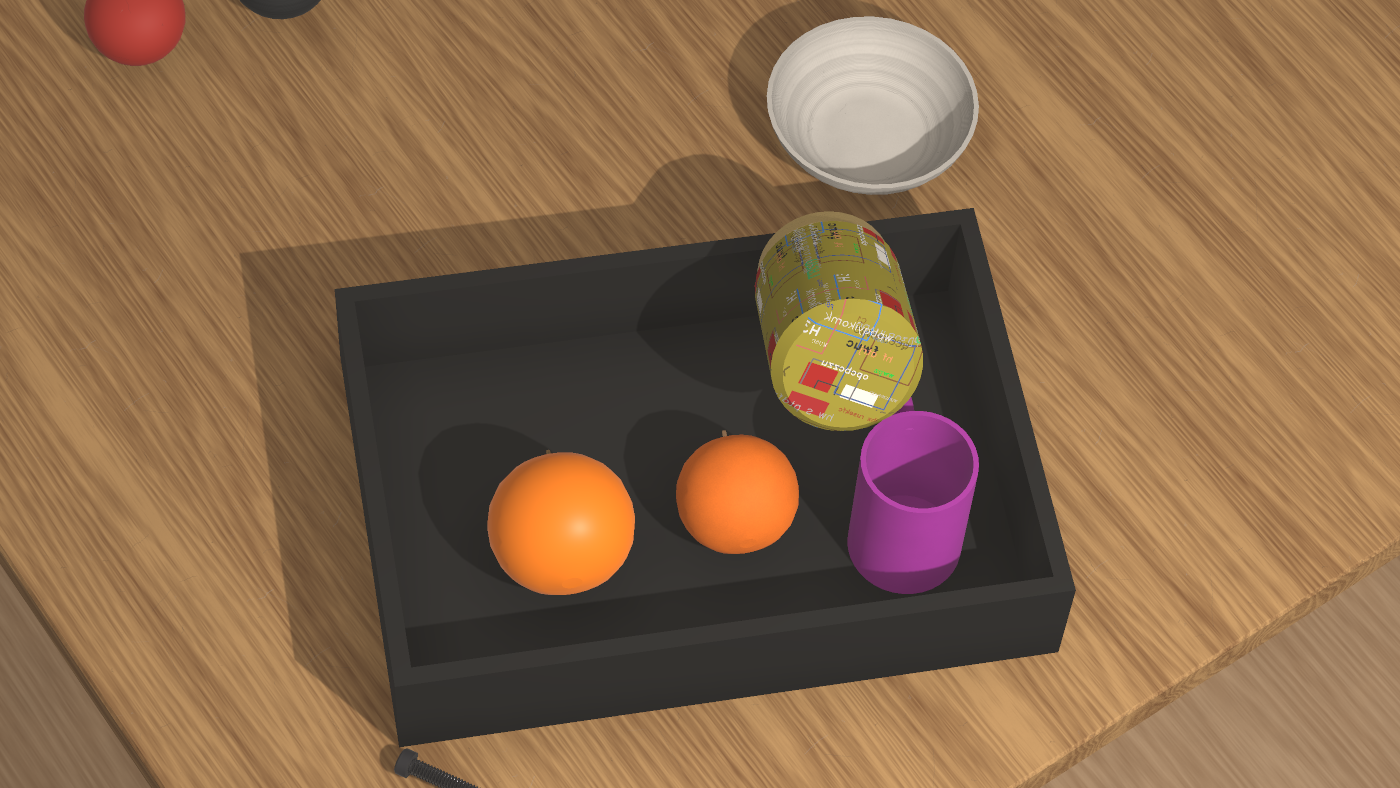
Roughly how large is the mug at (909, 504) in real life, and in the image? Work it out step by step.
Actual span ~ 11.0 cm
Edge pixels: (891, 591), (930, 412)
Apparent span = sqrt((930 - 891)**2 + (591 - 412)**2) = 183 px
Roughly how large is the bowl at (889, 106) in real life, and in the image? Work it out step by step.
Actual span ~ 13.0 cm
Edge pixels: (768, 106), (978, 106)
Apparent span = 978 - 768 = 210 px
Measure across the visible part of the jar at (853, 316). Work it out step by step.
Actual span ~ 8.3 cm
Edge pixels: (763, 337), (909, 304)
Apparent span = sqrt((909 - 763)**2 + (337 - 304)**2) = 150 px
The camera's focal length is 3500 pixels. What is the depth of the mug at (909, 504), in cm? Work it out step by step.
Depth = focal length * actual span / apparent span = 3500 * 11.0 / 183 = 210.4 cm
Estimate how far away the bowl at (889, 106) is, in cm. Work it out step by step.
Depth = focal length * actual span / apparent span = 3500 * 13.0 / 210 = 216.7 cm
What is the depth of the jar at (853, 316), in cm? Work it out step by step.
Depth = focal length * actual span / apparent span = 3500 * 8.3 / 150 = 193.7 cm
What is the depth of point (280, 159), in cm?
216.4
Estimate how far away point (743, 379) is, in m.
2.09
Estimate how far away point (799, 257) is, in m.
1.98
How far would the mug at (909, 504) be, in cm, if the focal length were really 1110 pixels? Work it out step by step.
Depth = focal length * actual span / apparent span = 1110 * 11.0 / 183 = 66.7 cm
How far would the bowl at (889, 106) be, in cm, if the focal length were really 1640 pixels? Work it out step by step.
Depth = focal length * actual span / apparent span = 1640 * 13.0 / 210 = 101.5 cm
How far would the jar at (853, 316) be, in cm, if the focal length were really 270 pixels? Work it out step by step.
Depth = focal length * actual span / apparent span = 270 * 8.3 / 150 = 14.9 cm
